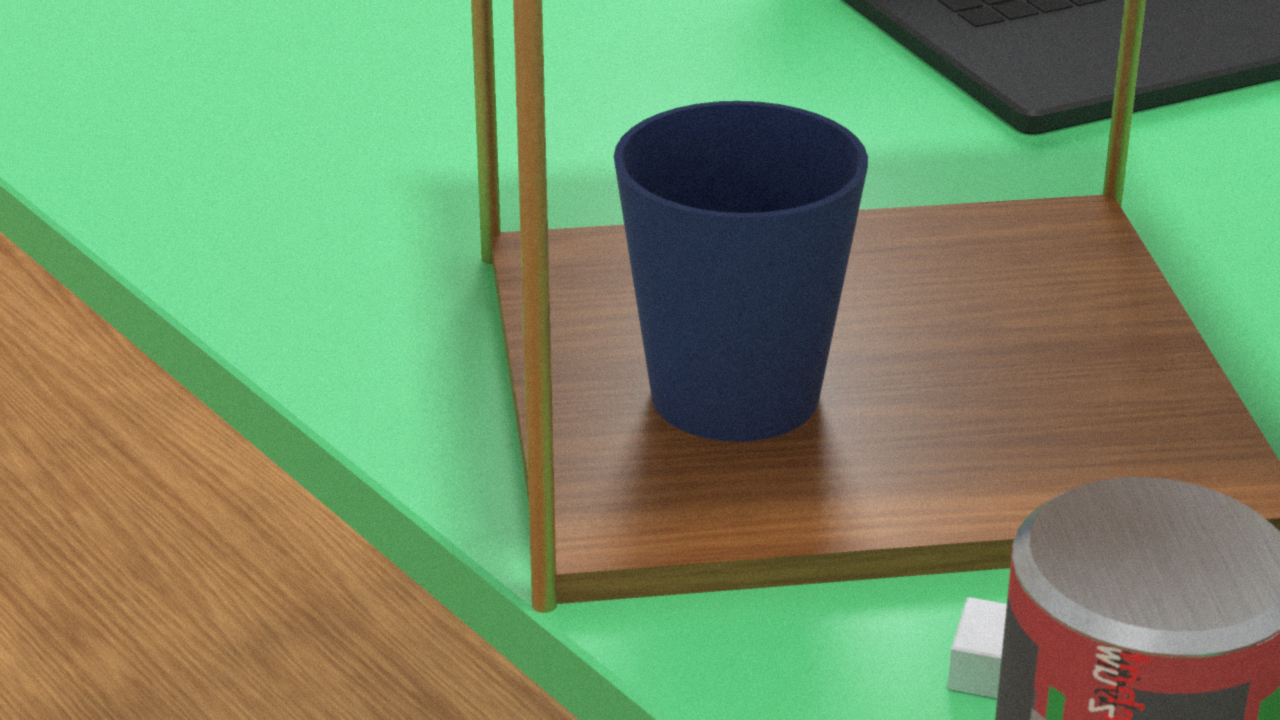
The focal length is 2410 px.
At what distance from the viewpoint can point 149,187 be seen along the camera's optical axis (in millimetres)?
1017

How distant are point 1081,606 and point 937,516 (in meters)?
0.200

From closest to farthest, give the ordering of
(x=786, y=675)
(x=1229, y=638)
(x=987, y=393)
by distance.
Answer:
(x=1229, y=638) → (x=786, y=675) → (x=987, y=393)

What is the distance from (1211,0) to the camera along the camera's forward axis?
115.2 centimetres

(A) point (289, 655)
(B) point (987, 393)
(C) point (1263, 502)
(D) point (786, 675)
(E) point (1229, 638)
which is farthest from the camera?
(A) point (289, 655)

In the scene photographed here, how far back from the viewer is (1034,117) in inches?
41.39

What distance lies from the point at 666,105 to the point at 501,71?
0.084 m

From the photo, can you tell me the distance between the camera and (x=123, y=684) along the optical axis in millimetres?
1931

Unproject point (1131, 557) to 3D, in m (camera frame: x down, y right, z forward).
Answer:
(0.050, 0.125, 0.611)

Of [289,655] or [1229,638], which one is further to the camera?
[289,655]

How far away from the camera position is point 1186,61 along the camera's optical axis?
109.4 centimetres

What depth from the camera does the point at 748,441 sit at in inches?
32.74

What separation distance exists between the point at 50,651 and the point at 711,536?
4.259 feet

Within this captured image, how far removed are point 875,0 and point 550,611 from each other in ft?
1.573

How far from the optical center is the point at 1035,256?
37.07 inches

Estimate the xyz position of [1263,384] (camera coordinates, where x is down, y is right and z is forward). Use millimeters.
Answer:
(9, 229, 885)

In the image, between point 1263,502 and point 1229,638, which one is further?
point 1263,502

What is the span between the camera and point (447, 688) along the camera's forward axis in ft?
6.320

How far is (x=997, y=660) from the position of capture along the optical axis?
28.56 inches

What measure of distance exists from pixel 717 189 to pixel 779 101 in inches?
9.58

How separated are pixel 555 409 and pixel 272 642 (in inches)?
46.43

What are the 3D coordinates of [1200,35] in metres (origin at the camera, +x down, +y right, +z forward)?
(-0.151, 0.260, 1.118)
